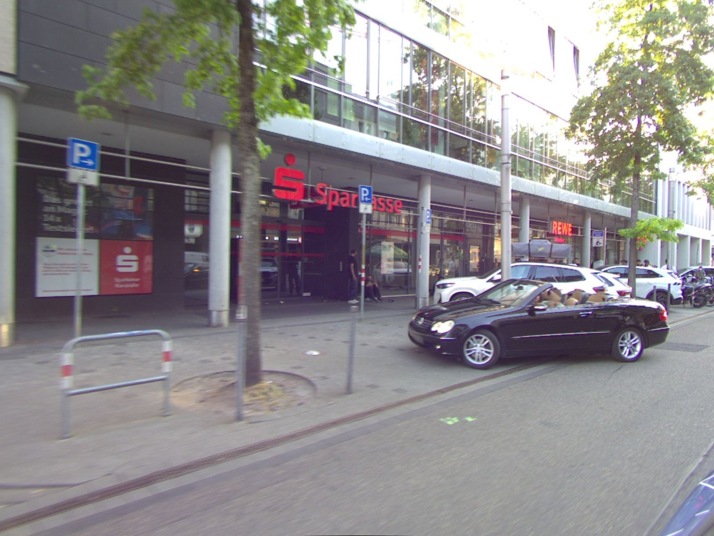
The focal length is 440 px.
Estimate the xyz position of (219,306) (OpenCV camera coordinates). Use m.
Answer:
(-3.96, 1.05, 12.75)

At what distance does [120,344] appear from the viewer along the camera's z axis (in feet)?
23.8

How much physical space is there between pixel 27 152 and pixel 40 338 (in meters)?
4.27

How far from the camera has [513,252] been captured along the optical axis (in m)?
10.4

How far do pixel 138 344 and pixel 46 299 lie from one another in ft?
12.8

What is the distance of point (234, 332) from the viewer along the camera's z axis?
875 centimetres

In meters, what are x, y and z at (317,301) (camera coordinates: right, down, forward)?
(-1.31, 1.06, 14.54)

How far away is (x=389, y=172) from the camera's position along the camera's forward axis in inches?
524

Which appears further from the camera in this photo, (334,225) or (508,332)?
(334,225)

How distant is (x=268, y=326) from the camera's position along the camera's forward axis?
945 cm

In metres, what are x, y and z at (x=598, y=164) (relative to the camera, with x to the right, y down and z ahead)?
(8.35, -3.47, 15.28)

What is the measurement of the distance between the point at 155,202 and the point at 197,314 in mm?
2896

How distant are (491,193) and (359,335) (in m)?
10.5

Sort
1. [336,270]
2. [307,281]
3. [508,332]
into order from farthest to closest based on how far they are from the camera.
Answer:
1. [307,281]
2. [336,270]
3. [508,332]

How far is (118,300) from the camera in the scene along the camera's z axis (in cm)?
1059

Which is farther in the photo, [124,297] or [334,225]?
[334,225]

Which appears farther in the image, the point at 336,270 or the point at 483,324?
the point at 336,270

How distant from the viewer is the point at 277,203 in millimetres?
17508

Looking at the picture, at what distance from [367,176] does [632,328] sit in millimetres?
8511

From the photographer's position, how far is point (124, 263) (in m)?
10.7

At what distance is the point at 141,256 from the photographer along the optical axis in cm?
1093

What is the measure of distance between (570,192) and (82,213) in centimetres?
1818

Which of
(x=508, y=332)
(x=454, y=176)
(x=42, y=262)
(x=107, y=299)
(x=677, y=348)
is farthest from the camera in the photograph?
(x=454, y=176)
